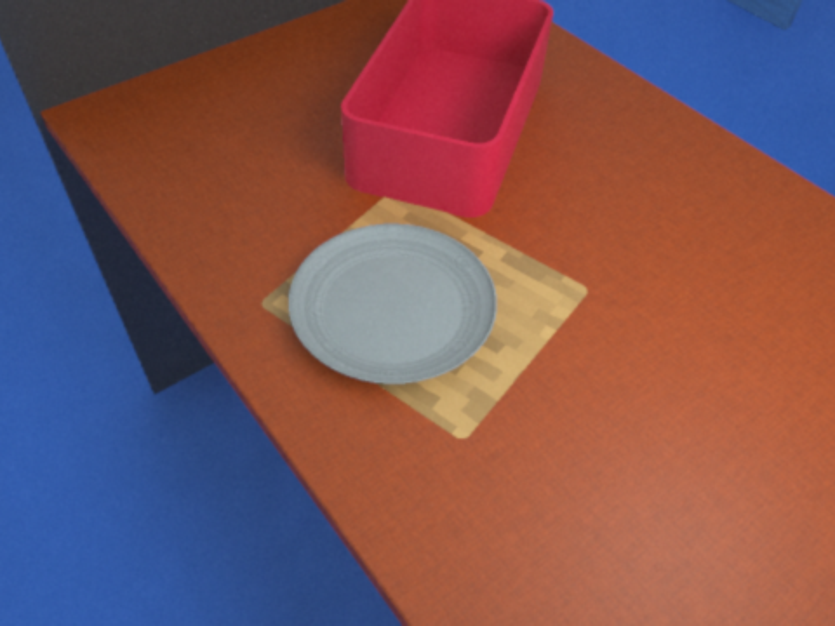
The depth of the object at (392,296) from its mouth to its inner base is 19 mm.
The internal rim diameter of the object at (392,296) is 245 mm.
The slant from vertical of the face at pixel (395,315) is 90 degrees.
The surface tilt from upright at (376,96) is 0 degrees.
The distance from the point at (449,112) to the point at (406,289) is 363 mm.
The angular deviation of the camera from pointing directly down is 39 degrees.
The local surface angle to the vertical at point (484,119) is 90 degrees.
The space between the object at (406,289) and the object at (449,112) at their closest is 59 mm.
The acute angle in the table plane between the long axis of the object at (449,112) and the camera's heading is 16 degrees.
